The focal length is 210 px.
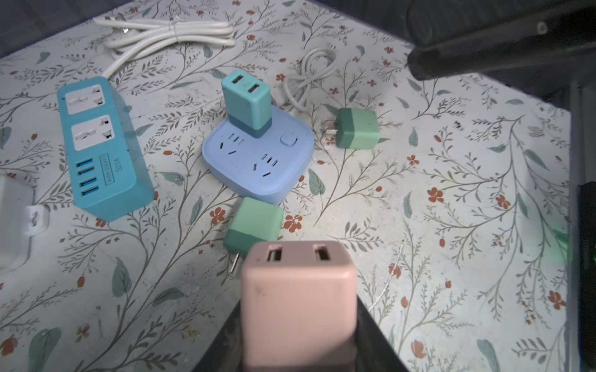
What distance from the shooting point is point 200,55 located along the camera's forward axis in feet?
1.044

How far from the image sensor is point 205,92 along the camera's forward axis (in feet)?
0.929

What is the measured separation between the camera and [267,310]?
6.8 centimetres

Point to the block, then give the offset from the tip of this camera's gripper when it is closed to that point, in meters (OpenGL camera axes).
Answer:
(253,226), offset (-0.037, 0.018, -0.085)

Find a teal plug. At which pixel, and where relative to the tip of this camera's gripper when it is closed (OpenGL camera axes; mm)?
[247,101], offset (-43, 119, -86)

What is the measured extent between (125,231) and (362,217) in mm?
230

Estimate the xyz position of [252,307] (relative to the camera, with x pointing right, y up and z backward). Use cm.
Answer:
(-1.5, -3.7, -6.8)

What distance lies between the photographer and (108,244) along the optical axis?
190 millimetres

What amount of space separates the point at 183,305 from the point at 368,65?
0.378 meters

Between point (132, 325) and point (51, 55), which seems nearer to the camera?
point (132, 325)

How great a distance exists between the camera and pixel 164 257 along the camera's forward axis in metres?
0.189

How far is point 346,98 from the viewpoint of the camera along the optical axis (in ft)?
0.971

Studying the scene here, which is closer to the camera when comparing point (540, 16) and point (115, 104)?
point (540, 16)

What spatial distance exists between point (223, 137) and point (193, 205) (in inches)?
2.81

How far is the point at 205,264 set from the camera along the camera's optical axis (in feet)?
0.616

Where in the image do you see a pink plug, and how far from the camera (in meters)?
(298, 296), 0.068 meters

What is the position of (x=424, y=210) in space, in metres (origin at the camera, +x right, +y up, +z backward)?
(0.136, -0.025, -0.225)

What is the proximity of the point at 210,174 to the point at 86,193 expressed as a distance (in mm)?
102

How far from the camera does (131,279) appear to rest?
179 millimetres

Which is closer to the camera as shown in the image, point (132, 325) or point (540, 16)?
point (540, 16)
